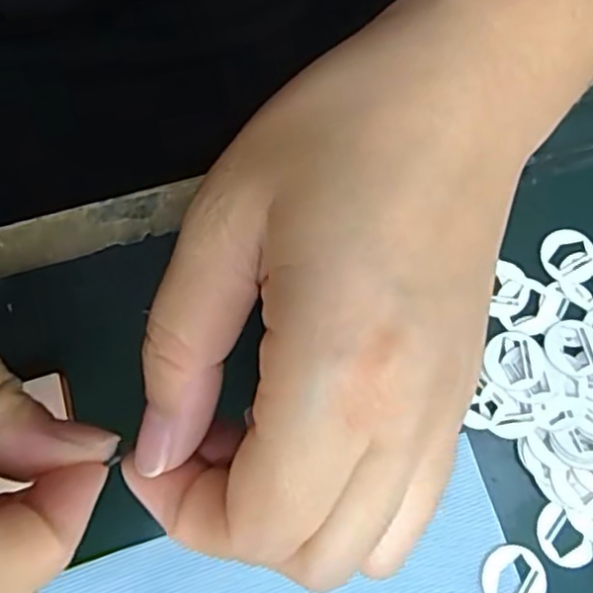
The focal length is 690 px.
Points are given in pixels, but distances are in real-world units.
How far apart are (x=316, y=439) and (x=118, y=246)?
12.3 cm

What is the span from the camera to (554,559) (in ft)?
0.673

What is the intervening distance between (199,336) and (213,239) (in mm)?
21

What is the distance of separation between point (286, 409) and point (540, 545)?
11.6cm

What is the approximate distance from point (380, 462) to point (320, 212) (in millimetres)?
50

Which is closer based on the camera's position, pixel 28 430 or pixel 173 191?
pixel 28 430

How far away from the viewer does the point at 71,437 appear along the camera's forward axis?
16.2 cm

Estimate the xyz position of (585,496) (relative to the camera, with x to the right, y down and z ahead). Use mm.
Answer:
(83, 56, 200)

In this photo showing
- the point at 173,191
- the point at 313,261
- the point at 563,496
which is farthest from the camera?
the point at 173,191

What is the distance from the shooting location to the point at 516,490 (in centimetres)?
20.8

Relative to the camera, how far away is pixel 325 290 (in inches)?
5.03

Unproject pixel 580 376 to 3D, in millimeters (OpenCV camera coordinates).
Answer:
(86, 23, 207)

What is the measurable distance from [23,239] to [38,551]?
0.391 feet

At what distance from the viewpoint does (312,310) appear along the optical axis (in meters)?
0.128

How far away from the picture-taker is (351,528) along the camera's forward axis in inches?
5.84

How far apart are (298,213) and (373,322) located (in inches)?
1.02

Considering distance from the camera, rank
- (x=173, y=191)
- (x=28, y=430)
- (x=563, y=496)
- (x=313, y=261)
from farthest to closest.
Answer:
(x=173, y=191), (x=563, y=496), (x=28, y=430), (x=313, y=261)

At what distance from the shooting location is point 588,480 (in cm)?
20.1

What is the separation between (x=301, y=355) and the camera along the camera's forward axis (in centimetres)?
12.9

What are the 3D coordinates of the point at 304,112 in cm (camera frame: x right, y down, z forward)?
(0.2, -4.0, 14.5)

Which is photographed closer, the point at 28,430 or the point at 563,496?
the point at 28,430

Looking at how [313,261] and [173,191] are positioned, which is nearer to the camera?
[313,261]

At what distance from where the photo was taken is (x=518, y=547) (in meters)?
0.206
